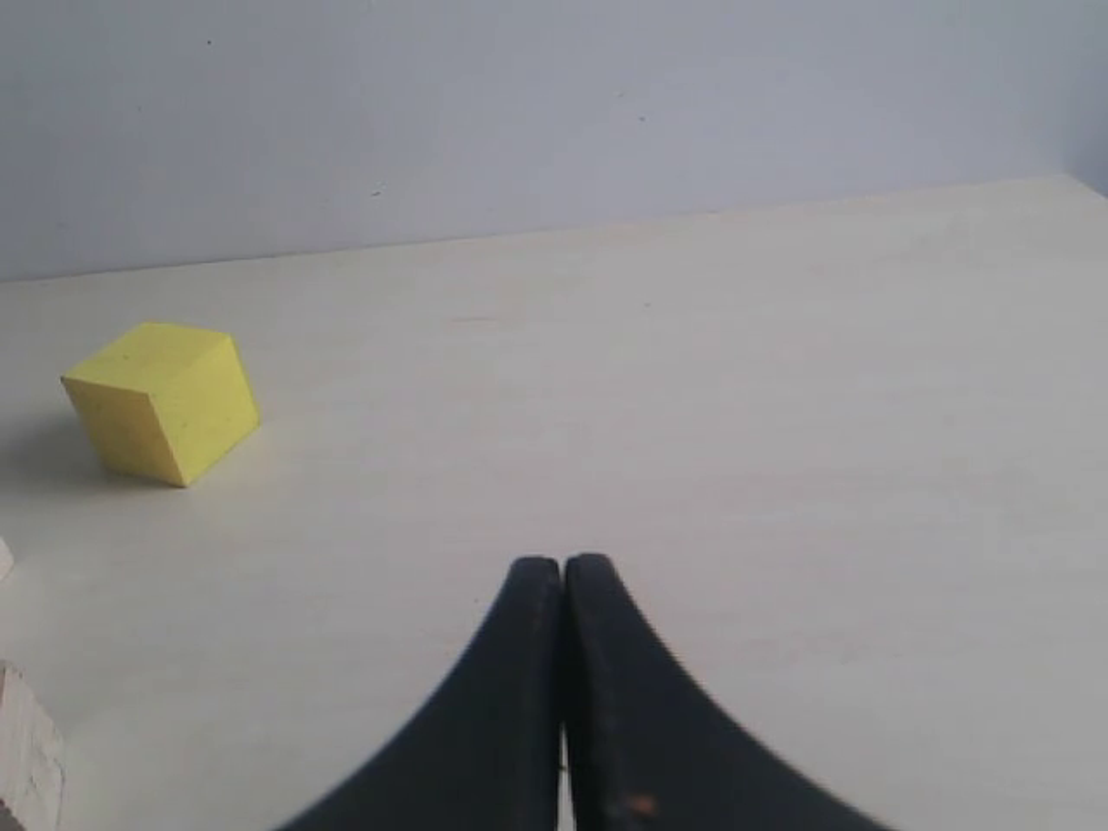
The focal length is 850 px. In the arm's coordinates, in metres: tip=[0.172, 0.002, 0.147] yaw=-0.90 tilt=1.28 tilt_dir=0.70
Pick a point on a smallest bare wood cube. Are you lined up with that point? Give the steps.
Smallest bare wood cube: pixel (32, 778)
Spot straight below the gripper: below the picture
Offset right in the picture ~ -0.189 m
Offset up in the picture ~ 0.076 m
Picture right, in the arm's axes = (cos(yaw), sin(yaw)) = (cos(-0.90), sin(-0.90)) = (0.622, -0.783)
Picture up, in the arm's axes = (-sin(yaw), cos(yaw)) = (0.783, 0.622)
Move = offset right * picture right + offset up * picture up = -0.189 * (0.622, -0.783) + 0.076 * (0.783, 0.622) = (-0.058, 0.195) m
Target = tip + move = (0.172, 0.002) + (-0.058, 0.195) = (0.114, 0.197) m
Distance to move = sqrt((-0.058)**2 + 0.195**2) = 0.203 m
Lined up (within 0.02 m)? 0.203 >= 0.02, so no
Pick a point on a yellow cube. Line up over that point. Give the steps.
Yellow cube: pixel (163, 399)
Spot straight below the gripper: below the picture
Offset right in the picture ~ -0.201 m
Offset up in the picture ~ 0.257 m
Picture right, in the arm's axes = (cos(yaw), sin(yaw)) = (cos(-0.90), sin(-0.90)) = (0.622, -0.783)
Picture up, in the arm's axes = (-sin(yaw), cos(yaw)) = (0.783, 0.622)
Move = offset right * picture right + offset up * picture up = -0.201 * (0.622, -0.783) + 0.257 * (0.783, 0.622) = (0.076, 0.317) m
Target = tip + move = (0.172, 0.002) + (0.076, 0.317) = (0.248, 0.319) m
Distance to move = sqrt(0.076**2 + 0.317**2) = 0.326 m
Lined up to begin with (within 0.02 m)? 0.326 >= 0.02, so no
